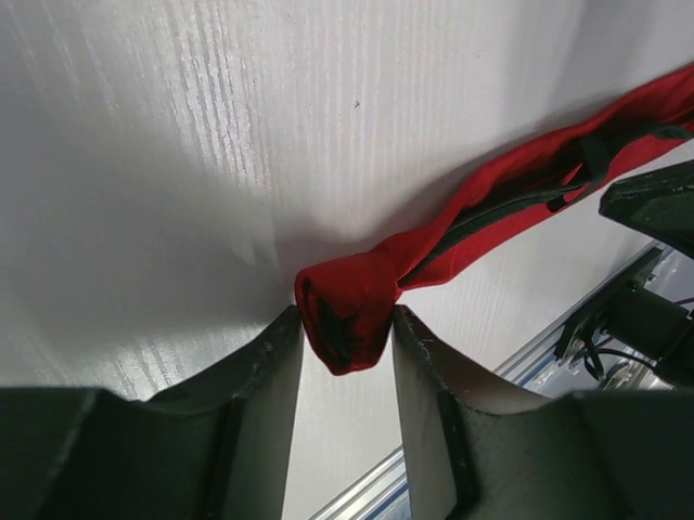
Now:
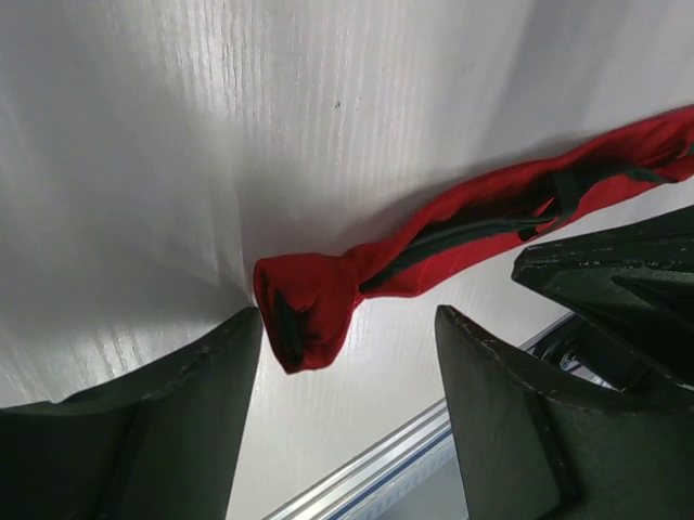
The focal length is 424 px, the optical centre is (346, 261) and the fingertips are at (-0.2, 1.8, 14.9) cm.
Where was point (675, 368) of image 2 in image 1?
out of view
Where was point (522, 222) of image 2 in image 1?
[551, 192]
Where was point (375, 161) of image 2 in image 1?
[398, 155]
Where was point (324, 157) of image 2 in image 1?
[348, 159]
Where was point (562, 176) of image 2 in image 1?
[589, 141]
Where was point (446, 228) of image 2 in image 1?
[479, 209]
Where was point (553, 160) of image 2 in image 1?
[579, 126]
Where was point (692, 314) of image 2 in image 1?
out of view
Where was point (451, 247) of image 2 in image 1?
[483, 227]
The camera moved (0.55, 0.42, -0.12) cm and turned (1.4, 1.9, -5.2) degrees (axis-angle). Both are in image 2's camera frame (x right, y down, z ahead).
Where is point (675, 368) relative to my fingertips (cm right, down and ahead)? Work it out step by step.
Same point in image 1: out of view, so can't triangulate
Estimated depth ≈ 15.4 cm
Right of the camera ≈ 12.2 cm
Down from the camera ≈ 4.0 cm
Offset = (right, down, depth) − fingertips = (12.2, 4.0, 15.4) − (-0.2, 1.8, 14.9) = (12.4, 2.2, 0.5) cm
Would closing now pinch that exact spot? no
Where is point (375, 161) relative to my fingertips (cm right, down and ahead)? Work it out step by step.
Same point in image 1: (398, 155)
Lens distortion: small
Without the rotation = (398, 155) rotated by (-1.4, -1.9, 5.2) degrees = (392, 171)
Shift in x = 392 − 375 = 17 px
Pixels from centre = 392 − 346 = 46 px
Depth = (focal length × move right − pixels from centre × move ahead) ÷ shift = (424 × 0.55 − 46 × (-0.12)) ÷ 17 = (233.2 − (-5.52)) ÷ 17 = 238.72 ÷ 17 = 14.0 cm
Right of the camera = (x − centre x) × depth ÷ focal length = (375 − 346) × 14.0 ÷ 424 = 1.0 cm
Down from the camera = (y − centre y) × depth ÷ focal length = (161 − 261) × 14.0 ÷ 424 = -3.3 cm
Offset = (right, down, depth) − fingertips = (1.0, -3.3, 14.0) − (-0.2, 1.8, 14.9) = (1.2, -5.1, -0.9) cm
Would closing now pinch that exact spot? no
